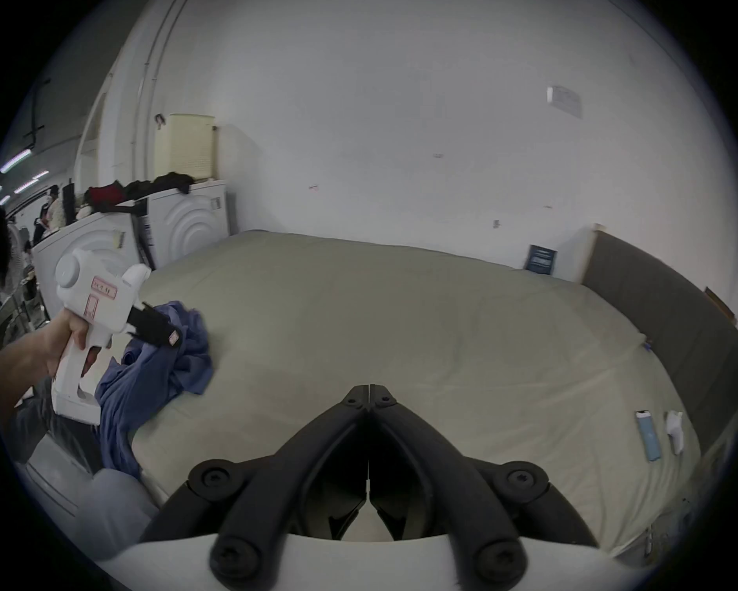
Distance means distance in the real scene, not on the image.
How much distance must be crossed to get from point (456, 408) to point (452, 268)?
606 mm

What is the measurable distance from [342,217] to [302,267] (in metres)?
0.501

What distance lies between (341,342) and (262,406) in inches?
7.61

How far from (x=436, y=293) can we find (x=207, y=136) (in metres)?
1.666

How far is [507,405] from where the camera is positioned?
298mm

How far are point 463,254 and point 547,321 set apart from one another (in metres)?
0.670

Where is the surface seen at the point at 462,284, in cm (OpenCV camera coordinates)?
(30.2, -3.4, 68.2)

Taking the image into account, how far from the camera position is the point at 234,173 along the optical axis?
42.61 inches

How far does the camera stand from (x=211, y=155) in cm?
102.6

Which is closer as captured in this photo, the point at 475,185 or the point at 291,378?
the point at 291,378

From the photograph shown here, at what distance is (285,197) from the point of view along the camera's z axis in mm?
1119

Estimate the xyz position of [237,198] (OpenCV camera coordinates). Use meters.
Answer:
(-0.823, -0.603, 1.160)

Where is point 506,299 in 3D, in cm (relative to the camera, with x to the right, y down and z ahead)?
(42.7, 1.2, 61.0)

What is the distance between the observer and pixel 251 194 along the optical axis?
113.7 cm

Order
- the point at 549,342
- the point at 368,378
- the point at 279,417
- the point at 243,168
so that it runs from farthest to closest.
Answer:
the point at 243,168 → the point at 549,342 → the point at 368,378 → the point at 279,417

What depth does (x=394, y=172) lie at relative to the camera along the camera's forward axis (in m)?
0.978

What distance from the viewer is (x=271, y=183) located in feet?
3.566

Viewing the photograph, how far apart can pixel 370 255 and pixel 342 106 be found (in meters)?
0.794

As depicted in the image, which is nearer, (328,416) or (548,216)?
(328,416)

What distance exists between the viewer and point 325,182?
3.438ft

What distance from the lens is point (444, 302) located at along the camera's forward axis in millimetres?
578

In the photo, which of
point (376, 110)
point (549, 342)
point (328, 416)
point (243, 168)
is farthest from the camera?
point (243, 168)

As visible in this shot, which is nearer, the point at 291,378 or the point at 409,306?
the point at 291,378
